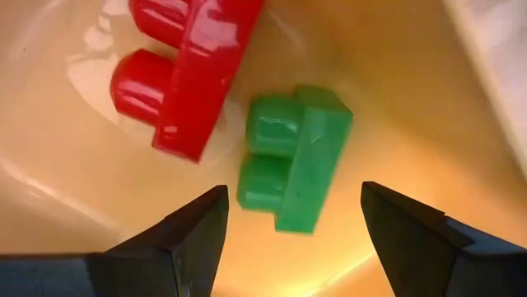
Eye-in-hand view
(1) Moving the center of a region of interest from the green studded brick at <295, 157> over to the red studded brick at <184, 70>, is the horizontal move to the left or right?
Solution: left
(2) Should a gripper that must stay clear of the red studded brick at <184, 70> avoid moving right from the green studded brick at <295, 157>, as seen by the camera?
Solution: no
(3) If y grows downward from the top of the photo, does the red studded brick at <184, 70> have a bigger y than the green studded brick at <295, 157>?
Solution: no
